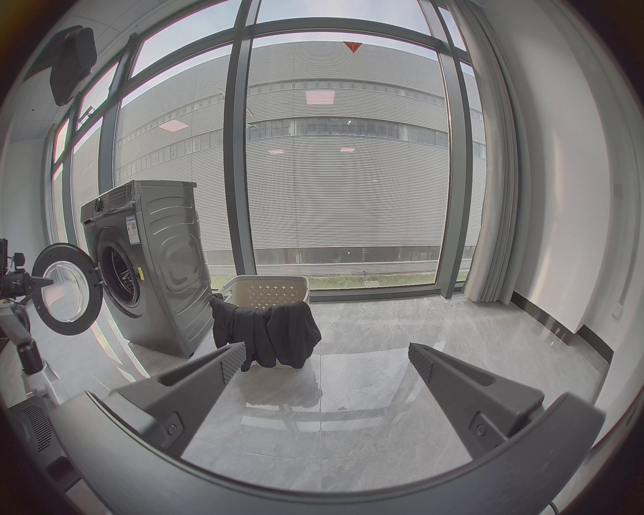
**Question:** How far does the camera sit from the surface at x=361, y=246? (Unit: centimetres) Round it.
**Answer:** 118 cm

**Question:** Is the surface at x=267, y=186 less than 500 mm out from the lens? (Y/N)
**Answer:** N

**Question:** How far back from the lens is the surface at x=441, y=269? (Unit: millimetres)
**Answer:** 1195 mm

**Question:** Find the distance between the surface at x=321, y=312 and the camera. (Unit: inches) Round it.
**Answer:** 43 in

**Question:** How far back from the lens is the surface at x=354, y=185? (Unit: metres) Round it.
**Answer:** 1.05 m

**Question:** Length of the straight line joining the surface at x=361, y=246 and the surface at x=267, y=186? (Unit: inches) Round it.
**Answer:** 29 in

